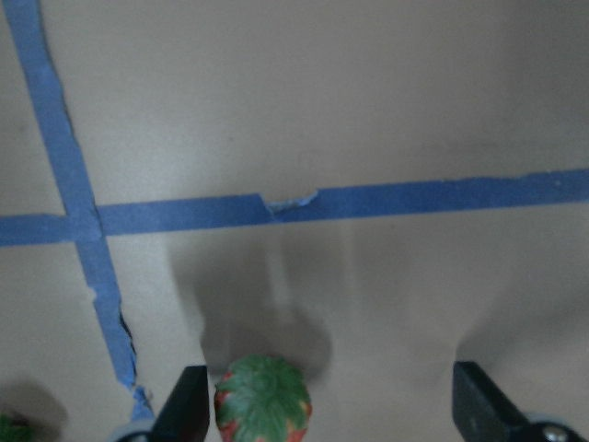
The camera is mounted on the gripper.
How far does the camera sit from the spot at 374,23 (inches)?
4.1 inches.

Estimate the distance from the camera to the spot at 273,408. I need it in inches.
4.8 inches.

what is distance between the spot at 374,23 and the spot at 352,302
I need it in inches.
3.2 inches.

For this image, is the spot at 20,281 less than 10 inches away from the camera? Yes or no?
Yes.

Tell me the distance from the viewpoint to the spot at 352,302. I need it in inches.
5.3 inches.

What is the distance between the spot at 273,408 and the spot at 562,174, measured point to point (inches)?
4.1 inches.

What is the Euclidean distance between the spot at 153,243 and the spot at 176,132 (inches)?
1.4 inches.

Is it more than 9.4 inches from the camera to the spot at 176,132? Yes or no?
No.

